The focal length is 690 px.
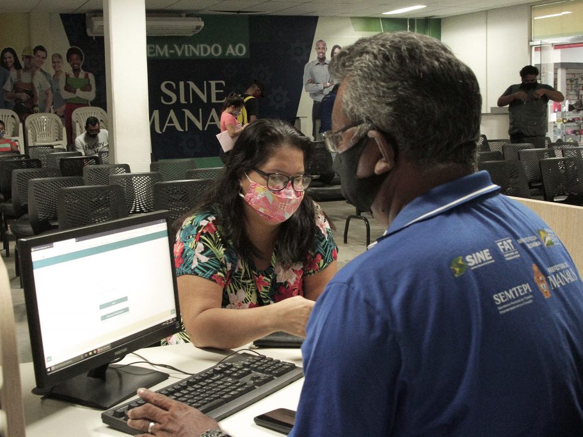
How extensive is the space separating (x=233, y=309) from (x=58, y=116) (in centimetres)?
1070

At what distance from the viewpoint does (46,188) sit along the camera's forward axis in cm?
488

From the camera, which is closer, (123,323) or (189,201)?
(123,323)

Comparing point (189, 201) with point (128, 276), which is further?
point (189, 201)

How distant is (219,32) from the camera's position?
1284 centimetres

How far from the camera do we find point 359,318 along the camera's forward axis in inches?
35.9

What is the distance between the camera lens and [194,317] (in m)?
2.01

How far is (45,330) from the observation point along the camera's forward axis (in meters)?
1.50

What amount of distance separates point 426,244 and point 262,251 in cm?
134

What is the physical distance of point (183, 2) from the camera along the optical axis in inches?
430

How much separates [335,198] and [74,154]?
3.11 meters

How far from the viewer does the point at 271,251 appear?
89.3 inches

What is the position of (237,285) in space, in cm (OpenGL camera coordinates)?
(-17, -21, -218)

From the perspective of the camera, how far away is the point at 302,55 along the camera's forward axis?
44.1 feet

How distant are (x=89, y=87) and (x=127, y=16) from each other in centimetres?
500

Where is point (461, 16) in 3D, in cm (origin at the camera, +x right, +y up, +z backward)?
(333, 397, -1362)

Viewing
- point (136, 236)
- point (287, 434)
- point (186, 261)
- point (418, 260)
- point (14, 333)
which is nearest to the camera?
point (418, 260)

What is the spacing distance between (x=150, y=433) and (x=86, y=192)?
2510 millimetres

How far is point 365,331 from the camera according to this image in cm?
90

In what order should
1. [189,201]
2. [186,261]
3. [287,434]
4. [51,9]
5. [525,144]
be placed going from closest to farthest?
[287,434]
[186,261]
[189,201]
[525,144]
[51,9]

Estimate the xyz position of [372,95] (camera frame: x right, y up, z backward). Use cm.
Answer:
(12, 18, -101)

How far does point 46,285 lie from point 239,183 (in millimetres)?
877
